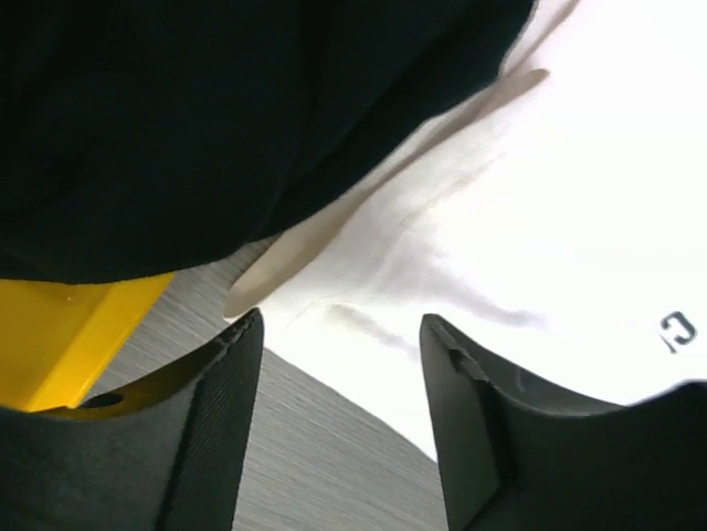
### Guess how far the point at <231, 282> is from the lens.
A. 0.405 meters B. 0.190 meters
B

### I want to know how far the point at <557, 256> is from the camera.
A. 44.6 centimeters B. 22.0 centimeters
B

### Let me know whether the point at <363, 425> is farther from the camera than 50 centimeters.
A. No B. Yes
A

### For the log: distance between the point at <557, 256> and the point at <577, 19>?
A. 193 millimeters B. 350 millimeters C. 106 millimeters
C

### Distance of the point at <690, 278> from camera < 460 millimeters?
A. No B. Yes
B

